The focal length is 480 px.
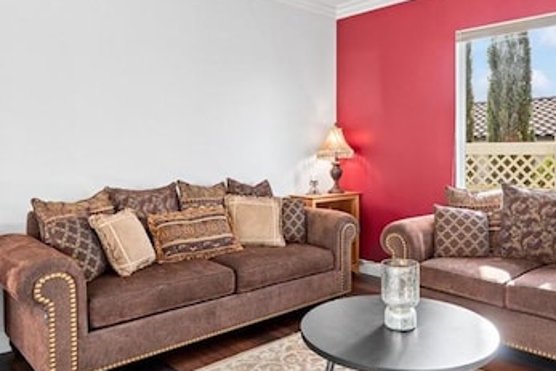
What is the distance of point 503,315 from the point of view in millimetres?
2790

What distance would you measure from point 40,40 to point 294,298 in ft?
8.01

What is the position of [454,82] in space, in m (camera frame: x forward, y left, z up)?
(4.02, -1.53, 0.90)

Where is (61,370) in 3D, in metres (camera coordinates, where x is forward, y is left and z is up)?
(2.50, 1.05, -0.90)

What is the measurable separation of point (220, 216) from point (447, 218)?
162cm

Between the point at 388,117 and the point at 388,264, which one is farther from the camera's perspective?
the point at 388,117

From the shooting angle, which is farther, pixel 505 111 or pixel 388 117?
pixel 388 117

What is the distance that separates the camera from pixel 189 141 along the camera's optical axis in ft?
13.1

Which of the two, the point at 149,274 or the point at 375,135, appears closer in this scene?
the point at 149,274

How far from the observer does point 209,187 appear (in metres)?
3.84

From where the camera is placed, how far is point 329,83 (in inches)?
197

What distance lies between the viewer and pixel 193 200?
3.67 metres

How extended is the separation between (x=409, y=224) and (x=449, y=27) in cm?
185

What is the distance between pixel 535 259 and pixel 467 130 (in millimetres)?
1374

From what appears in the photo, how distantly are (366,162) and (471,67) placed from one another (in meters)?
1.37

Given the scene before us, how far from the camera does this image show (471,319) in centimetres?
221

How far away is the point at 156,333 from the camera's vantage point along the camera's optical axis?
282cm

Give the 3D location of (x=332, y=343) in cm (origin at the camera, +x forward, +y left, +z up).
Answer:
(199, -23, -64)

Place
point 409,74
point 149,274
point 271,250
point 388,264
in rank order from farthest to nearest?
point 409,74
point 271,250
point 149,274
point 388,264

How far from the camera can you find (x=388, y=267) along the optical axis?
2.13 meters

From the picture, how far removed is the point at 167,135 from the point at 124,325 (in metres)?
1.62

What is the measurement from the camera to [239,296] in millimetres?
3174

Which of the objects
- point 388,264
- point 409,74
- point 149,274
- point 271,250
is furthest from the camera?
point 409,74
